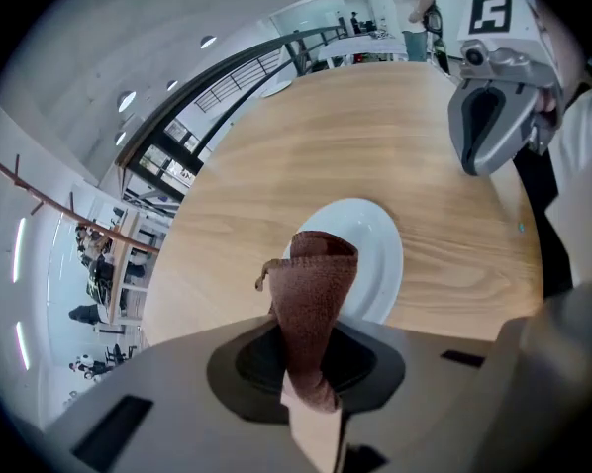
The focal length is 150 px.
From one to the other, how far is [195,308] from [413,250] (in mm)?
348

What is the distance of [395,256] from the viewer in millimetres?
132

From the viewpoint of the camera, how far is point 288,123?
13.25 inches

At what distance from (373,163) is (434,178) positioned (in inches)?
3.48

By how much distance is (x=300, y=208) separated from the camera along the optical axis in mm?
216

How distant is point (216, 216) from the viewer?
11.76 inches

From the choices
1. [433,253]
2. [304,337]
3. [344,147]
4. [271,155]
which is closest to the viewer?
[304,337]

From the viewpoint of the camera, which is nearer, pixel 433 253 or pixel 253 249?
pixel 433 253

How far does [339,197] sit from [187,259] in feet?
1.097

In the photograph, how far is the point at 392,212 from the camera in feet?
0.524

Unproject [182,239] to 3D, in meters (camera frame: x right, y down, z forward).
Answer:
(-0.292, 0.009, 0.332)

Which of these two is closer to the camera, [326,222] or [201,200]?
[326,222]

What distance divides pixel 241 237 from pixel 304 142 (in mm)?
224

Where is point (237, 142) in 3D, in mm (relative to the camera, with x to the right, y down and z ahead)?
(-189, -299, 414)

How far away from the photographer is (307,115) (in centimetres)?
32.0

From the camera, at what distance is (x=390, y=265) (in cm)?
13.2

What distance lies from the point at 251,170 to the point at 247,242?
0.576 ft

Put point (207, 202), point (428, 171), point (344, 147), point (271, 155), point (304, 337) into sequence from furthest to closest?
point (207, 202), point (271, 155), point (344, 147), point (428, 171), point (304, 337)

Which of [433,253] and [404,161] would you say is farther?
[404,161]

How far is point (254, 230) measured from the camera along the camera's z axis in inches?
9.31

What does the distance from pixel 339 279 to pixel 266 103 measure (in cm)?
70.8

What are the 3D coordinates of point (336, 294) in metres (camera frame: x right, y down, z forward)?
(0.021, 0.030, 0.074)

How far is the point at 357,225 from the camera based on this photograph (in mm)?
166
